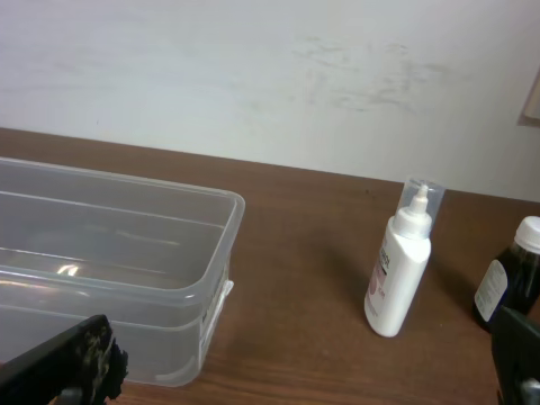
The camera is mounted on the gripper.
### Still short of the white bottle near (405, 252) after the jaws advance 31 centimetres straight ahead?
No.

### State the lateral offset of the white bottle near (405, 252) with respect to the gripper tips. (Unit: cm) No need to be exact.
9 centimetres to the right, more or less.

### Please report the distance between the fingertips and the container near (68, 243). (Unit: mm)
Around 334 millimetres to the container near (68, 243).

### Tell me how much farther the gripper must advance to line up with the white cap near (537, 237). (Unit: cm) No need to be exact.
The white cap near (537, 237): 19 centimetres.

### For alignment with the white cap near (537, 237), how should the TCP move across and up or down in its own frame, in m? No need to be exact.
To center the white cap near (537, 237) on the tool axis, the gripper moves 0.20 metres to the right and 0.08 metres down.

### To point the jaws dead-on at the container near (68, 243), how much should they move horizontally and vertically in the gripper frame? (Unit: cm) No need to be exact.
The sideways and vertical offset from the gripper's axis to the container near (68, 243) is 22 centimetres to the left and 11 centimetres down.

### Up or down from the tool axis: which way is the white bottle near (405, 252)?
In gripper coordinates, pointing straight at the white bottle near (405, 252) requires the gripper to move down.

